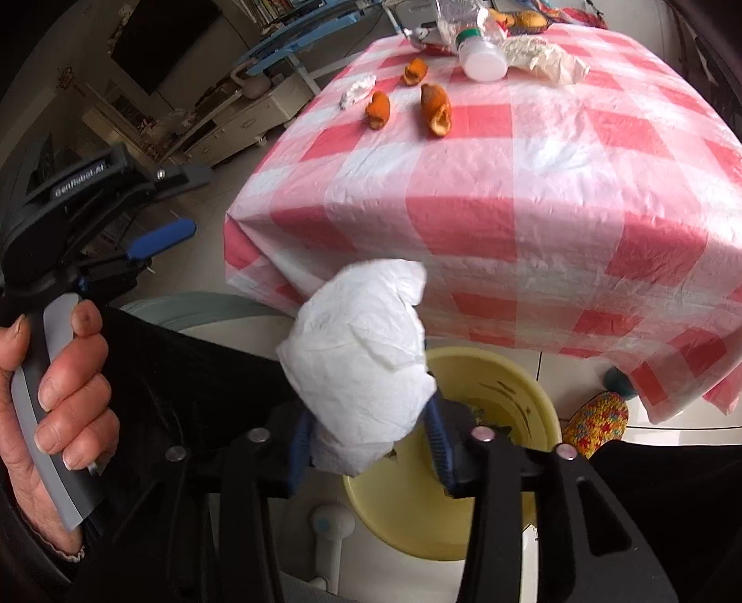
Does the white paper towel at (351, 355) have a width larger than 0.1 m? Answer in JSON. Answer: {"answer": false}
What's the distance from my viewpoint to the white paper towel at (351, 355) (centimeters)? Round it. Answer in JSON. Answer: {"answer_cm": 9}
